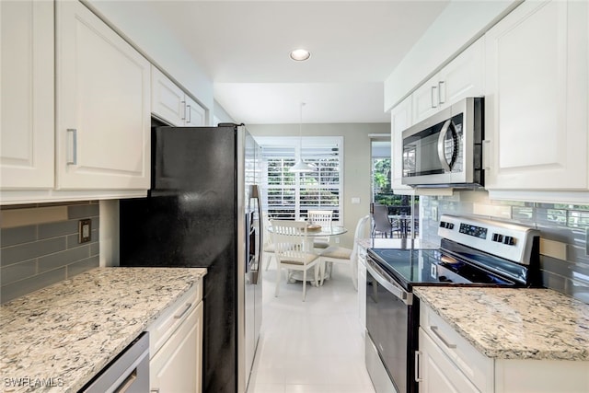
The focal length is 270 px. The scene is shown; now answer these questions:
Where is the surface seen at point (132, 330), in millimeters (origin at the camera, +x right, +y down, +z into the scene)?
(-529, 438, 876)

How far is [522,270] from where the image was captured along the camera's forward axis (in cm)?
122

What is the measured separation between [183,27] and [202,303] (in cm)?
172

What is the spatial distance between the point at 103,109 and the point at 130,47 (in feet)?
1.36

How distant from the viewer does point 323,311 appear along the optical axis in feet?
9.63

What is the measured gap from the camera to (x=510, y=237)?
1291 millimetres

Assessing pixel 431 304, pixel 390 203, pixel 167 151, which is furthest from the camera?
pixel 390 203

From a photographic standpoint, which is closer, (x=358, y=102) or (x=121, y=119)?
(x=121, y=119)

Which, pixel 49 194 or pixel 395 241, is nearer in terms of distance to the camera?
pixel 49 194

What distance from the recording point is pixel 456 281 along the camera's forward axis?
4.28ft

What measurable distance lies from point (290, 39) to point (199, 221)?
135cm

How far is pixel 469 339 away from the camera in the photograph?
0.83 metres

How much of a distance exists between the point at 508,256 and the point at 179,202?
1763mm

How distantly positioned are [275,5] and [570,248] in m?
1.83

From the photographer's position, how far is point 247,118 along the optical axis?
4.77m

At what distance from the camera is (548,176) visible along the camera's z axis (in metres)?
0.91

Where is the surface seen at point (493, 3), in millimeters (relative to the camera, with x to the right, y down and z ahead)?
(850, -824, 1146)

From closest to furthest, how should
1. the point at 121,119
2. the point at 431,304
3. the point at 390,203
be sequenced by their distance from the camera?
1. the point at 431,304
2. the point at 121,119
3. the point at 390,203

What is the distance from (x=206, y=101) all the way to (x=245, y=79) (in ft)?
1.35

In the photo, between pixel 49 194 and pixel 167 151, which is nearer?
pixel 49 194

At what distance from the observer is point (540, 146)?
3.10 ft

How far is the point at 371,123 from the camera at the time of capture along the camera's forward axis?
5090 millimetres

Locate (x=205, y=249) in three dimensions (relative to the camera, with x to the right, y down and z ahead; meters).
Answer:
(-0.53, 0.32, 1.60)
